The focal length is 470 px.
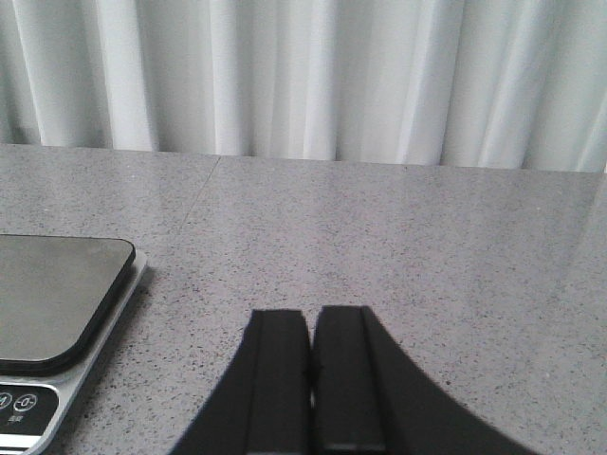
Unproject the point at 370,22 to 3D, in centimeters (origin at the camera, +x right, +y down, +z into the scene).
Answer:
(9.2, -25.5, 61.6)

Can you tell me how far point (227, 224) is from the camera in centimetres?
50.4

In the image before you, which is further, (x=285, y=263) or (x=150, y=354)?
(x=285, y=263)

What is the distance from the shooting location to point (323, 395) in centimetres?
8.1

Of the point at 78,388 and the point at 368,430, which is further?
the point at 78,388

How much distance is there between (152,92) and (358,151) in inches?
12.14

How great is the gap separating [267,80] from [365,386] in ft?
2.026

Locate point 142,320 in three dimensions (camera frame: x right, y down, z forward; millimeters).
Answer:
(-123, 81, 365)

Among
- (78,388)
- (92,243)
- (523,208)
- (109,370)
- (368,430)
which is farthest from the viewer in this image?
(523,208)

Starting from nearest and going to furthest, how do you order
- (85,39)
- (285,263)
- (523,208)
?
1. (285,263)
2. (523,208)
3. (85,39)

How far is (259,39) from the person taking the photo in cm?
63.2

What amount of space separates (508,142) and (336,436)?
0.681 meters

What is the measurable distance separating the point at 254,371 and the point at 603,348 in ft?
1.211

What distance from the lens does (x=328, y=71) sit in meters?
0.630

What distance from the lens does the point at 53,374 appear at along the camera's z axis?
28.5cm

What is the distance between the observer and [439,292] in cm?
41.1

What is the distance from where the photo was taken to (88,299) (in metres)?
0.330

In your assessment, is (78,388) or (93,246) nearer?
(78,388)

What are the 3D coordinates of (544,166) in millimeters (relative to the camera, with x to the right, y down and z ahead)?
(363, -75, 700)

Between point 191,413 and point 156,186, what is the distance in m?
0.349

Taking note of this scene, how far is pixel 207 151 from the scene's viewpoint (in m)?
0.706

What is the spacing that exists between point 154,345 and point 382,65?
0.476 metres

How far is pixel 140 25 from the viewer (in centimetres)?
61.6
